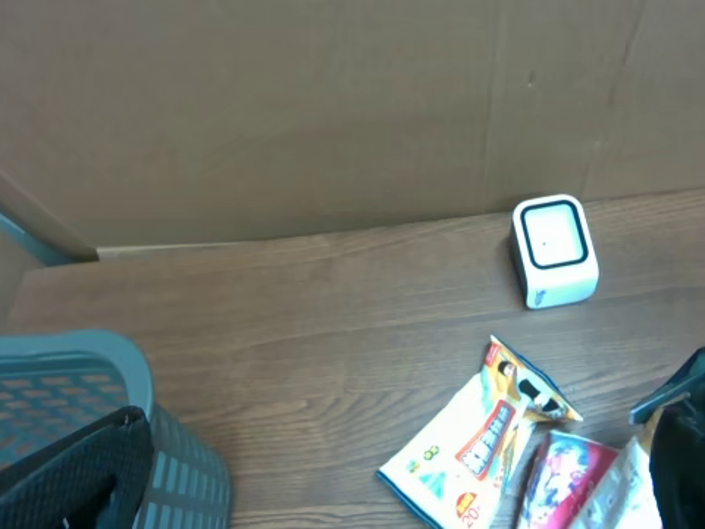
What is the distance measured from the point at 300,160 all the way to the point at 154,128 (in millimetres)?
180

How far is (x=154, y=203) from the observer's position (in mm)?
742

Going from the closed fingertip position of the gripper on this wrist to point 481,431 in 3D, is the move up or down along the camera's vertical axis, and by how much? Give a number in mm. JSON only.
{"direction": "down", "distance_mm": 150}

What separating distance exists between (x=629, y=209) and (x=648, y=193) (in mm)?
44

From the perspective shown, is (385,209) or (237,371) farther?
(385,209)

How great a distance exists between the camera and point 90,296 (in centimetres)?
77.1

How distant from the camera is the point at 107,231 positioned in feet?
2.68

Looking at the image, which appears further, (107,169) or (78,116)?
(107,169)

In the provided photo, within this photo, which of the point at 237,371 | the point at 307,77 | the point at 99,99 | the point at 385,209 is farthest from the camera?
the point at 385,209

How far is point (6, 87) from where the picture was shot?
0.57 meters

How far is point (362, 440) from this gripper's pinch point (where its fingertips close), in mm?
510

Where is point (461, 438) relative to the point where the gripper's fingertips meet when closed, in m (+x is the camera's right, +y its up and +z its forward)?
(0.115, -0.159, 0.425)

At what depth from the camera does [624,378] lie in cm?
54.7

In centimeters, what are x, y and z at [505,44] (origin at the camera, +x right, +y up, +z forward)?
(15.9, 22.7, 47.9)

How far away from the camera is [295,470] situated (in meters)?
0.57

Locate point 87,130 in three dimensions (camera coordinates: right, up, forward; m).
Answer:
(-0.329, 0.168, 0.621)

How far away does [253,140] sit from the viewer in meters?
0.62

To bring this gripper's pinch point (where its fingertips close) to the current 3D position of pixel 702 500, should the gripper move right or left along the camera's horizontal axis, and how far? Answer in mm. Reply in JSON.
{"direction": "right", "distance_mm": 46}

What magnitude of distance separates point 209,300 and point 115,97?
295 millimetres

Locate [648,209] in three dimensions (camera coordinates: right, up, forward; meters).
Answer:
(0.433, 0.081, 0.661)

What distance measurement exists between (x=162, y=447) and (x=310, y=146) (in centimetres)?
38.6

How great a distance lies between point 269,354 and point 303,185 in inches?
9.40

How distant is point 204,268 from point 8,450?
0.33 metres

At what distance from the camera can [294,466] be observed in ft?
1.88

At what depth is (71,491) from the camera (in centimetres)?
7.8

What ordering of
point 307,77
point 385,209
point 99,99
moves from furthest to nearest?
point 385,209 > point 99,99 > point 307,77

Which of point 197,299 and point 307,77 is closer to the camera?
point 307,77
